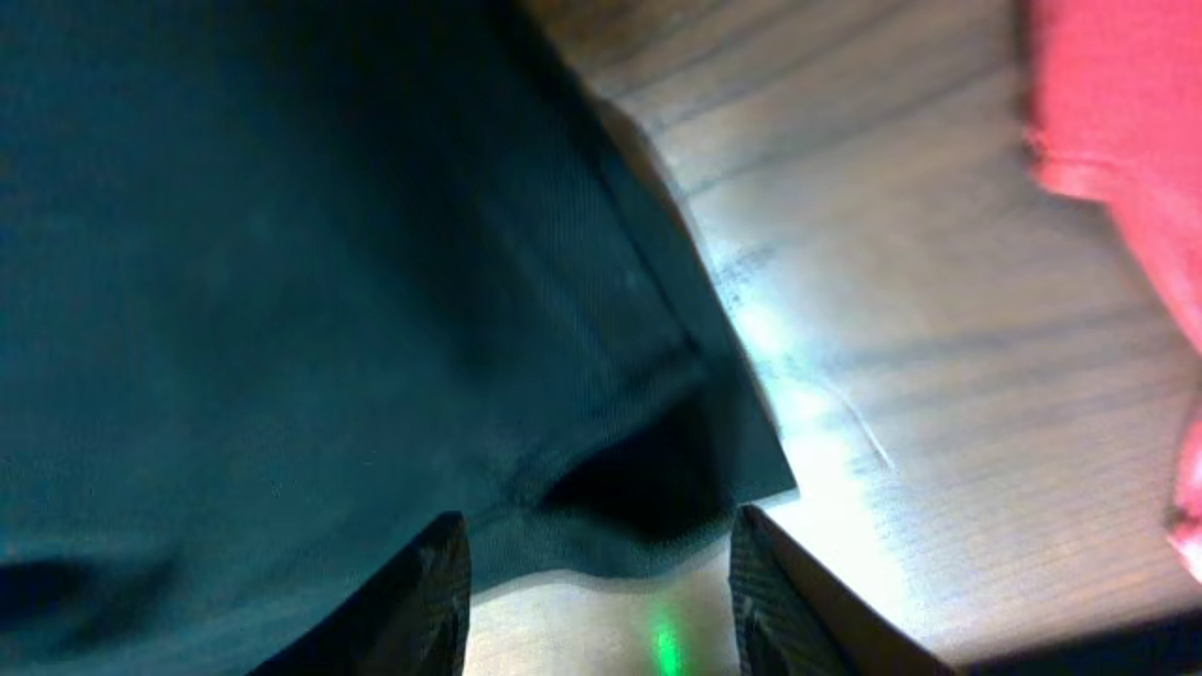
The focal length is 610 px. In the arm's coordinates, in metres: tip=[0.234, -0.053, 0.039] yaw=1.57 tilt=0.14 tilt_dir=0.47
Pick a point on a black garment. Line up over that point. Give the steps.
Black garment: pixel (365, 322)
Where the gripper would land: (581, 365)
Gap right in the picture ≈ -0.047 m
Gap up in the picture ≈ 0.012 m
Picture right, in the arm's axes = (cos(yaw), sin(yaw)) = (cos(1.57), sin(1.57)) = (0.001, 1.000)
Picture up, in the arm's axes = (-sin(yaw), cos(yaw)) = (-1.000, 0.001)
Move = gap right × picture right + gap up × picture up = -0.047 × (0.001, 1.000) + 0.012 × (-1.000, 0.001) = (-0.012, -0.047) m
Goal = tip + move = (0.234, -0.053) + (-0.012, -0.047) = (0.222, -0.100) m
Distance to move = √((-0.012)² + (-0.047)²) = 0.049 m
Lined up before moving (within 0.02 m)? 0.049 ≥ 0.02, so no
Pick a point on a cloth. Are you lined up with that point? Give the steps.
Cloth: pixel (1116, 132)
Where the gripper would land: (581, 365)
Gap right in the picture ≈ 0.092 m
Gap up in the picture ≈ 0.055 m
Picture right, in the arm's axes = (cos(yaw), sin(yaw)) = (cos(1.57), sin(1.57)) = (0.001, 1.000)
Picture up, in the arm's axes = (-sin(yaw), cos(yaw)) = (-1.000, 0.001)
Move = gap right × picture right + gap up × picture up = 0.092 × (0.001, 1.000) + 0.055 × (-1.000, 0.001) = (-0.055, 0.092) m
Goal = tip + move = (0.234, -0.053) + (-0.055, 0.092) = (0.179, 0.039) m
Distance to move = √((-0.055)² + 0.092²) = 0.107 m
Lined up (within 0.02 m)? 0.107 ≥ 0.02, so no
